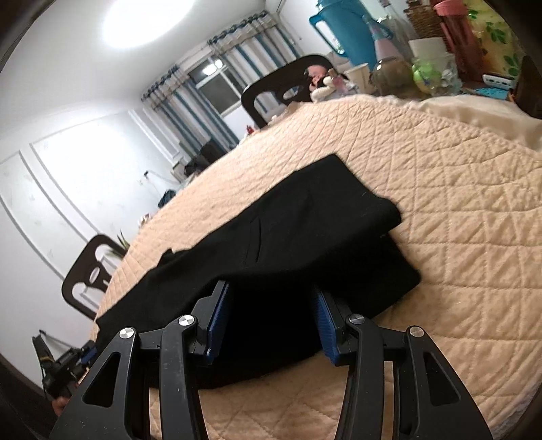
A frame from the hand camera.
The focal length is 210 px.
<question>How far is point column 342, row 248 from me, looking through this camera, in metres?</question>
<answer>0.103</answer>
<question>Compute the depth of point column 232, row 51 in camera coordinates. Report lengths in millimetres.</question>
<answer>3052</answer>
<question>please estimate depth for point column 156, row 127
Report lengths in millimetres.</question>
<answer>3403</answer>
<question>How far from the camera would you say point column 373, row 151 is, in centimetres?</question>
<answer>21.2</answer>
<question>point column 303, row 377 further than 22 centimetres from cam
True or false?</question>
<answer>false</answer>
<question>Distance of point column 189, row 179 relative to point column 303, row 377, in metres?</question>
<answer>3.259</answer>
